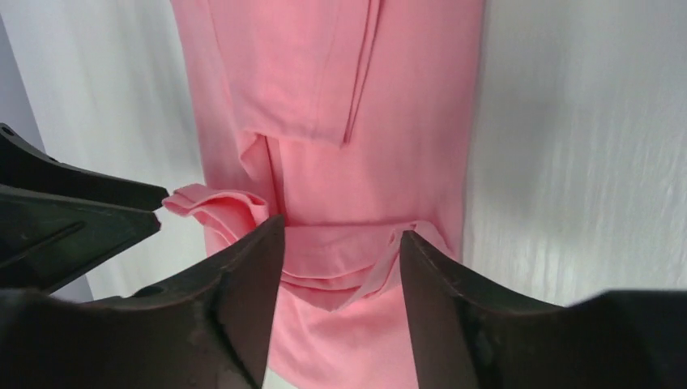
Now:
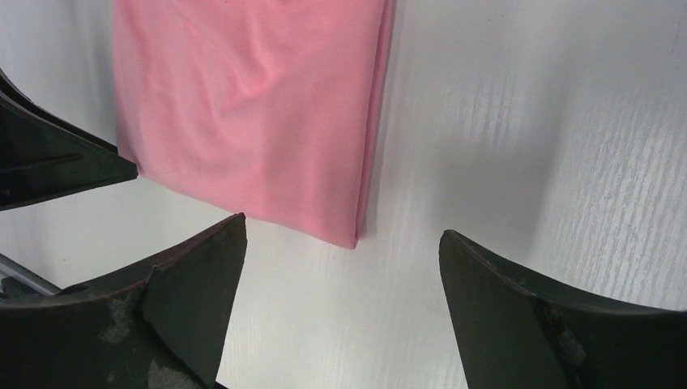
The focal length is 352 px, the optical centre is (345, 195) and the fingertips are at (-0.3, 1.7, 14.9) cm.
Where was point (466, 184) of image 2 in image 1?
out of view
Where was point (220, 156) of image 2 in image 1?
[311, 361]
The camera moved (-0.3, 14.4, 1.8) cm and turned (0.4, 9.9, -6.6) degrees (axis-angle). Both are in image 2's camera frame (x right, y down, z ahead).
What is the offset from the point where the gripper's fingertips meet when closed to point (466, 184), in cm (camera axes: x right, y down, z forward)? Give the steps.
In image 1: out of view, so can't triangulate
Depth by eye ≈ 17.5 cm
Right of the camera = (x − centre x) × depth / focal length = (466 − 345) × 17.5 / 352 = 6.0 cm
Down from the camera = (y − centre y) × depth / focal length = (184 − 195) × 17.5 / 352 = -0.5 cm
Offset = (right, down, depth) − fingertips = (6.0, -0.5, 17.5) − (-0.3, 1.7, 14.9) = (6.3, -2.2, 2.6) cm
Between the fingers? no
